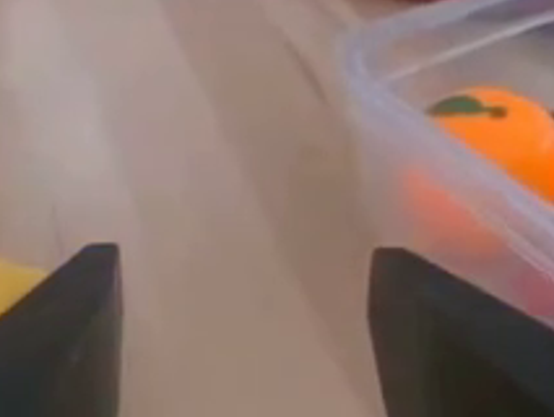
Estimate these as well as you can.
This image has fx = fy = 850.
What is the true 3D distance from point [159, 142] to point [469, 95]? (Unit: centimetres) No need to be exact. Answer: 12 cm.
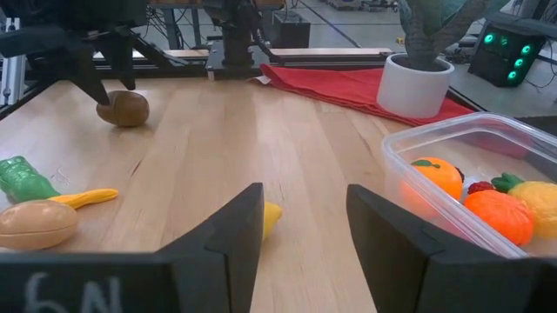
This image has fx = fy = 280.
What is the true 3D distance from point [169, 205] to point [59, 162]? (Unit: centimetres) No need to be exact. Answer: 17 cm.
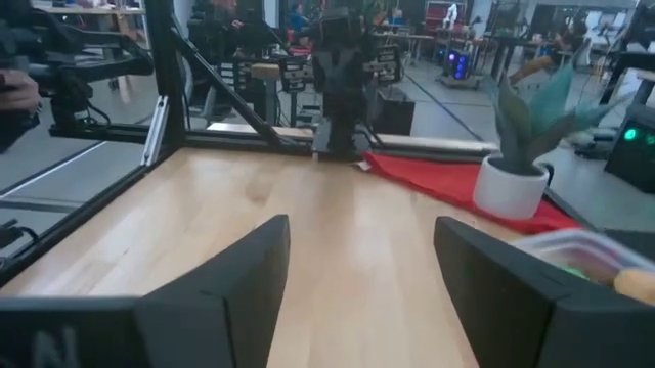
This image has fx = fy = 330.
What is the true 3D distance from point [62, 91] to point [210, 145]? (Unit: centimetres) No need to be exact. Answer: 32 cm.
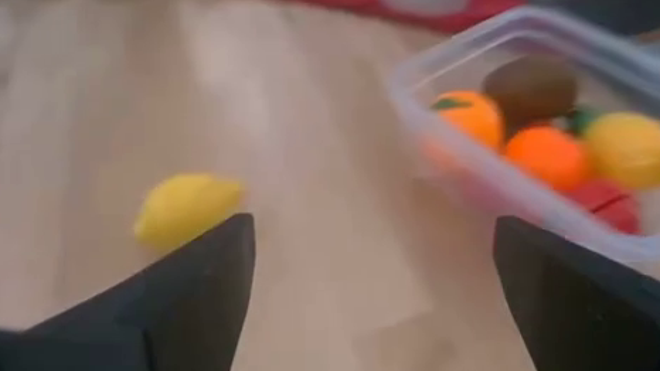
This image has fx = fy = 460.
What is the true 3D distance from point [70, 155] to point [609, 112]? (Unit: centimetres) No need to be exact. Answer: 38 cm.
